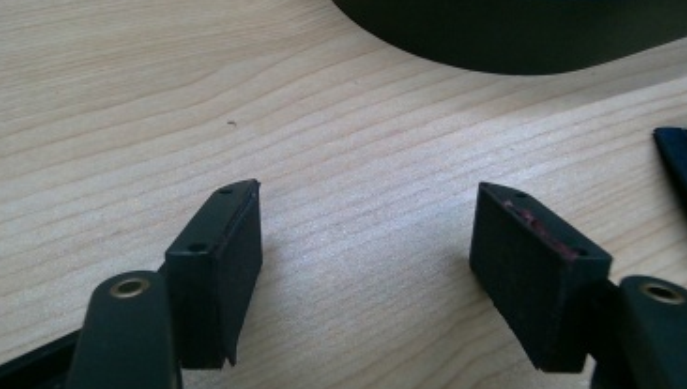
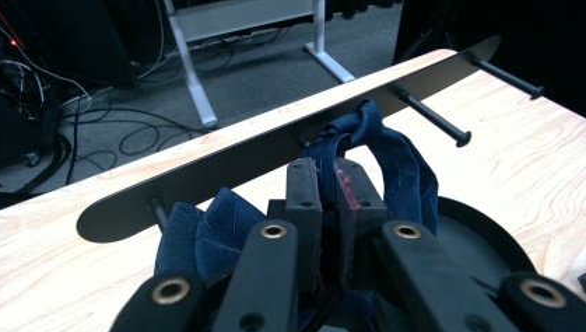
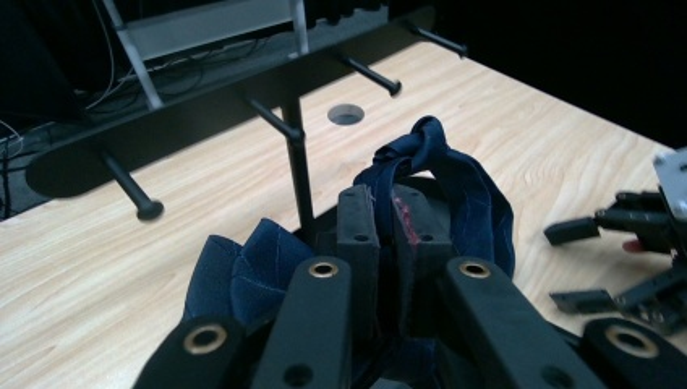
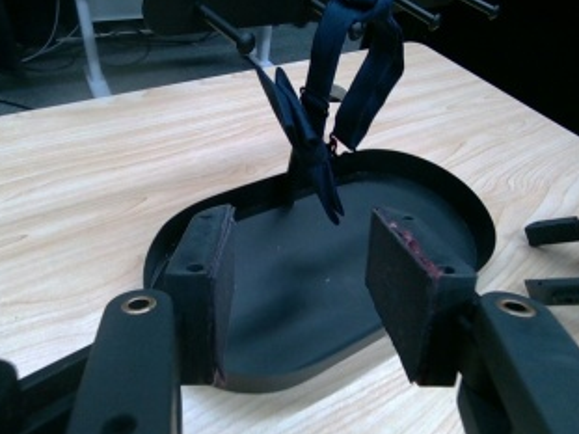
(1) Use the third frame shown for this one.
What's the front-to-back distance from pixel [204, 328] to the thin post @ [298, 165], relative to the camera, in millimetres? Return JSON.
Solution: {"estimate_mm": 170}
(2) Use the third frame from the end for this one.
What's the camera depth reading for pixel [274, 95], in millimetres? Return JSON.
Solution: {"estimate_mm": 1541}
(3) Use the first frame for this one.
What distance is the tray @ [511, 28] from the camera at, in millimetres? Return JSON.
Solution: {"estimate_mm": 128}
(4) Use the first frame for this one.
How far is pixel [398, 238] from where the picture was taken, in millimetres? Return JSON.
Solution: {"estimate_mm": 112}
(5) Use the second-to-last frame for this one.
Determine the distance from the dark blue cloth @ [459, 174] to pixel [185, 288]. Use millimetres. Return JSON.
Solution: {"estimate_mm": 272}
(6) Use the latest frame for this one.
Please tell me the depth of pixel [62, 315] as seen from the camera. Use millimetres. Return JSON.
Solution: {"estimate_mm": 266}
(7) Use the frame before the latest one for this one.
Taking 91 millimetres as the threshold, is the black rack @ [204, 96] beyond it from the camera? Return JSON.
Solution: {"estimate": true}
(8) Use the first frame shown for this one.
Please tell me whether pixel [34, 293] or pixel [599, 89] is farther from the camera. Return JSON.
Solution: {"estimate": "pixel [599, 89]"}
